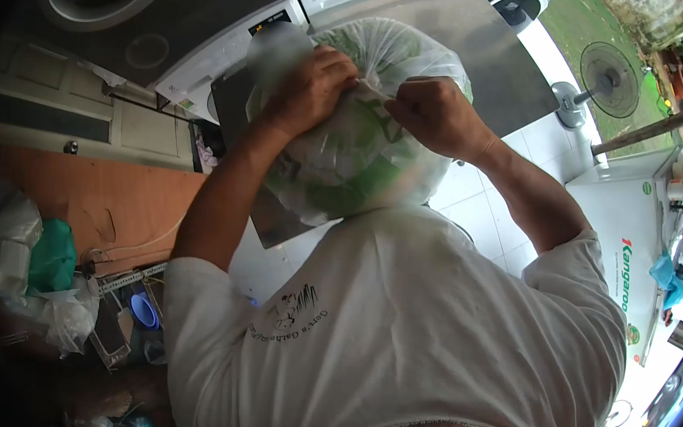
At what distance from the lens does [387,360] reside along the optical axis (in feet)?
0.530

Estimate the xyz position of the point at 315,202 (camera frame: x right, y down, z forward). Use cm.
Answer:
(-3.7, -1.5, 35.9)

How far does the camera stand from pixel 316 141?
31.9 centimetres

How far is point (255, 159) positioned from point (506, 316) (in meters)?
0.313

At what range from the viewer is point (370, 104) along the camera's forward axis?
301mm

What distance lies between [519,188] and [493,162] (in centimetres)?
4.9

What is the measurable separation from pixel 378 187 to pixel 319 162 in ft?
0.278

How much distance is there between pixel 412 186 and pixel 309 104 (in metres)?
0.185

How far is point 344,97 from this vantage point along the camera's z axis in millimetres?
311

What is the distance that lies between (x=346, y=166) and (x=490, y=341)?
25.0 centimetres

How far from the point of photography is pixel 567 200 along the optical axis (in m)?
0.227

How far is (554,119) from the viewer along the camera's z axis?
111.3 cm

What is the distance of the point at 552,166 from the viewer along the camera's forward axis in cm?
113.5

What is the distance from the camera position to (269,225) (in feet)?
2.160

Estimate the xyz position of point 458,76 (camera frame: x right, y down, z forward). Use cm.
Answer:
(17.4, -20.4, 31.1)

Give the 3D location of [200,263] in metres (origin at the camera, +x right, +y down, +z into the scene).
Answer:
(-0.171, 0.064, 0.272)

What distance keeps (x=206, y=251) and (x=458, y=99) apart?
0.342 m

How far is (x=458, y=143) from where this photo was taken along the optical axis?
229mm
